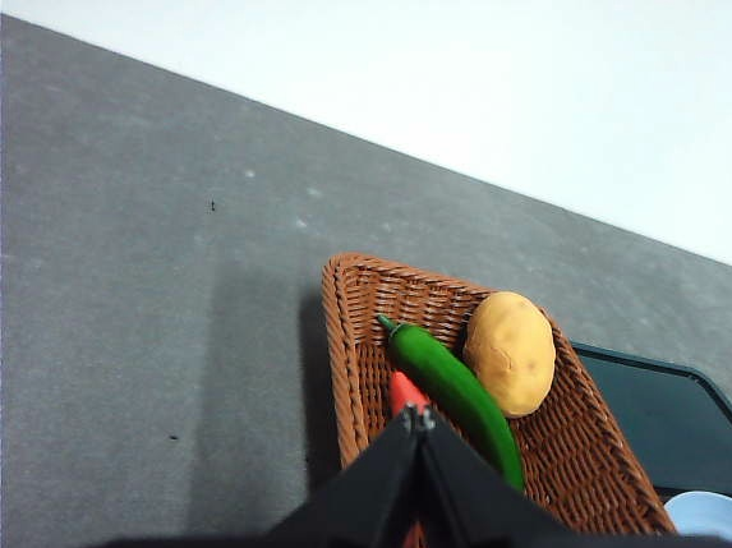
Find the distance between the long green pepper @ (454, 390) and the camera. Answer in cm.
roughly 38.1 cm
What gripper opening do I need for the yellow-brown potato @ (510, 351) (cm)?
roughly 6.6 cm
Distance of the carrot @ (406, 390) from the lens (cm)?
roughly 36.0 cm
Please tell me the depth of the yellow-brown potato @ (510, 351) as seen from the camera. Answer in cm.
roughly 38.7 cm
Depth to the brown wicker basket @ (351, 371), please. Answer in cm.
roughly 30.5 cm
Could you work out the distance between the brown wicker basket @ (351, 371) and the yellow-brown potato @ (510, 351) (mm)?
roughly 126 mm
